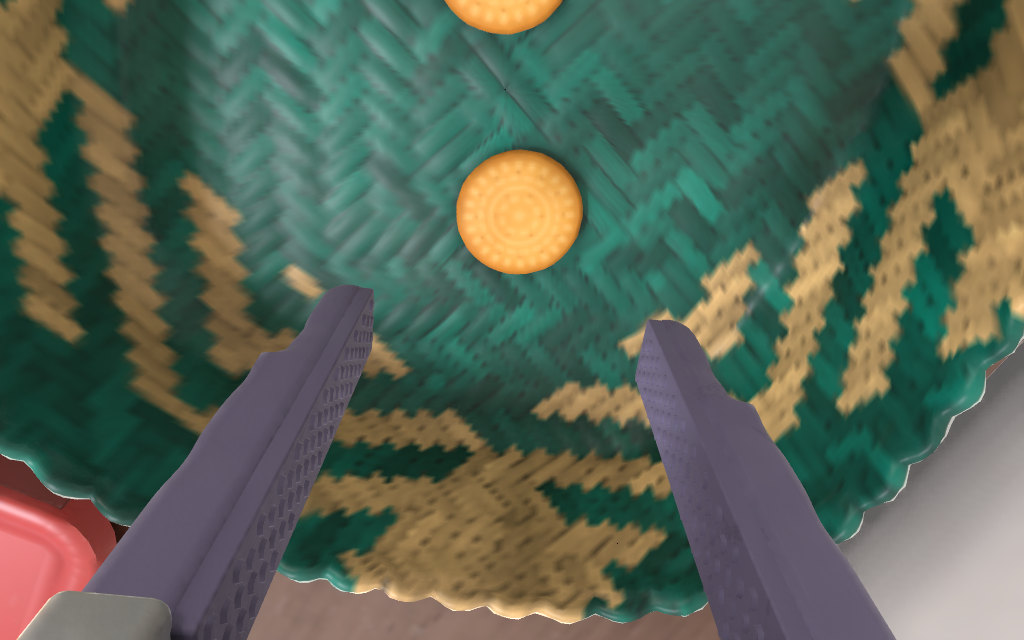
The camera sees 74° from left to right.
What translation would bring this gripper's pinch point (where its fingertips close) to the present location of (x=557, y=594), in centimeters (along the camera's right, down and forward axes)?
(1.6, 8.5, 5.0)

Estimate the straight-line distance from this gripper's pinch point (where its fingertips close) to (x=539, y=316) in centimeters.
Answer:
9.8

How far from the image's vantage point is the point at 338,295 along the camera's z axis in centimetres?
15.5

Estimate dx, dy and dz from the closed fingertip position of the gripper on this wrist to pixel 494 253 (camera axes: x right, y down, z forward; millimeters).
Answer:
(-5, -28, 81)

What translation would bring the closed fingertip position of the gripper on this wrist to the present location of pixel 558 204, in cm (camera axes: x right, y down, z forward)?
(1.8, -4.5, 7.3)

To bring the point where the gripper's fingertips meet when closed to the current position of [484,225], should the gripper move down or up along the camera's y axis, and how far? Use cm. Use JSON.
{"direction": "up", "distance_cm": 3.8}

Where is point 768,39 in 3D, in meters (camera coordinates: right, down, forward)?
(0.085, -0.092, 0.224)

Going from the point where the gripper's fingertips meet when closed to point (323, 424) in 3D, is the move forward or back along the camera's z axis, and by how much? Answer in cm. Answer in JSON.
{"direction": "back", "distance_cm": 4.5}

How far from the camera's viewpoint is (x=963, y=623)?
0.841ft

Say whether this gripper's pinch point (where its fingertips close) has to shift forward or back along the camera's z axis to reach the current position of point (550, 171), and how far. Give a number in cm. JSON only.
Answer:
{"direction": "forward", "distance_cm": 6.9}

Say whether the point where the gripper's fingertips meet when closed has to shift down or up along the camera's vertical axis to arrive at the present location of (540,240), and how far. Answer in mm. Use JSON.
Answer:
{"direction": "up", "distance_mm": 32}

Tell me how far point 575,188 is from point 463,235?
1.72 inches

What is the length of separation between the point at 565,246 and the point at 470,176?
4.3 cm

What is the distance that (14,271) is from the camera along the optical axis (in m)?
0.206

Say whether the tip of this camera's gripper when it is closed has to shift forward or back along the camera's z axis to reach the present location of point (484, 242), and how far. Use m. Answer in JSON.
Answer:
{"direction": "forward", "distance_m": 0.080}

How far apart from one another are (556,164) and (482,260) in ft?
0.145

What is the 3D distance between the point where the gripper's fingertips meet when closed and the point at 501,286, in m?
0.093

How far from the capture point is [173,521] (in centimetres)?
8.5

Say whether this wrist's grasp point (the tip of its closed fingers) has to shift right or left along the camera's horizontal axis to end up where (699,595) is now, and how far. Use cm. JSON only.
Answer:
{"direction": "right", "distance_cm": 6.0}

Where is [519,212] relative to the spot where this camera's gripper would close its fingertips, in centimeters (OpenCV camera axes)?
(0.4, -4.2, 7.5)
